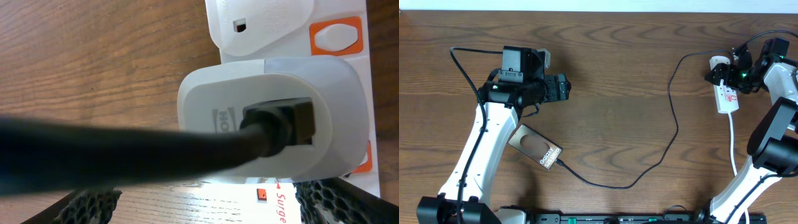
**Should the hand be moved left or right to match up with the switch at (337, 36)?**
right

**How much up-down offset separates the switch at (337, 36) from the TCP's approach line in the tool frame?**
6.5 centimetres up

